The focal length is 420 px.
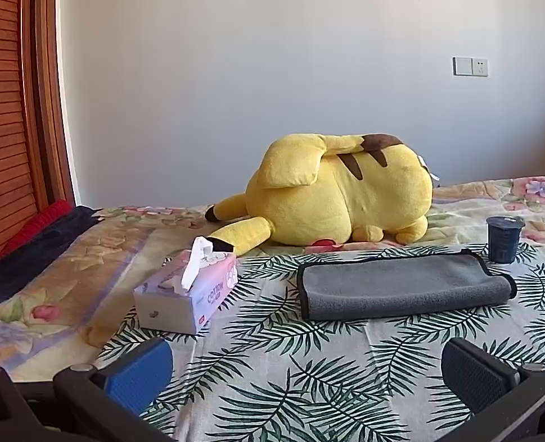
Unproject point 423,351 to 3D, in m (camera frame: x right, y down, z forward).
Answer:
(0.158, 0.137, 0.406)

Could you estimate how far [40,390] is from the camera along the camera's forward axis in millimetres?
86

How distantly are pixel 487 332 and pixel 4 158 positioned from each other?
922 millimetres

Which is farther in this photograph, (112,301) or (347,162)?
(347,162)

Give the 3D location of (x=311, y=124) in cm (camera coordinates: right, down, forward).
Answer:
(16.1, -40.5, 172.6)

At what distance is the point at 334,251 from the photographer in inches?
29.77

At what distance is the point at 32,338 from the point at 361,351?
1.372 ft

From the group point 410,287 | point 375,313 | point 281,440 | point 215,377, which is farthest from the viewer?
point 410,287

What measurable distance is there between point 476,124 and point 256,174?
1.30 m

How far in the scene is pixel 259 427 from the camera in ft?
1.05

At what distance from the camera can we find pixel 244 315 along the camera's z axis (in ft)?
1.71

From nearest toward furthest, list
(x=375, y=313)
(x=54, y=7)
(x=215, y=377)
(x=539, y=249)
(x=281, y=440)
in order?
(x=281, y=440)
(x=215, y=377)
(x=375, y=313)
(x=539, y=249)
(x=54, y=7)

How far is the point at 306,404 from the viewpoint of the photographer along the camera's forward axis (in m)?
0.35

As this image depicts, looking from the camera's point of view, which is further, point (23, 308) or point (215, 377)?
point (23, 308)

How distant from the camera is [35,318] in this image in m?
0.53

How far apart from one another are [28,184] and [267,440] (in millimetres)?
819

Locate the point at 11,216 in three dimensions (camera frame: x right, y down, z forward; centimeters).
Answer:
(-56.2, -1.7, 77.3)

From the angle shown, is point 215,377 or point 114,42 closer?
point 215,377

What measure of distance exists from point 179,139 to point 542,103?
5.463 ft

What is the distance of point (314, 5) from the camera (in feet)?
5.17

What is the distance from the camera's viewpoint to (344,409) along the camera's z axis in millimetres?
335

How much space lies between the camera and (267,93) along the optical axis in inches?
66.91

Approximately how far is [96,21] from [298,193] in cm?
151.5
